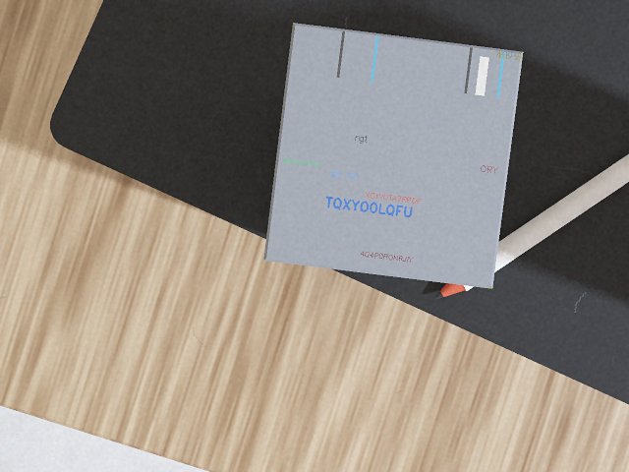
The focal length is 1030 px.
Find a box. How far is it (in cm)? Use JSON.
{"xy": [392, 155], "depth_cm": 31.0}
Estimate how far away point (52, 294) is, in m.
0.51
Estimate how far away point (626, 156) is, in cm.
50.2
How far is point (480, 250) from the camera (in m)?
0.31
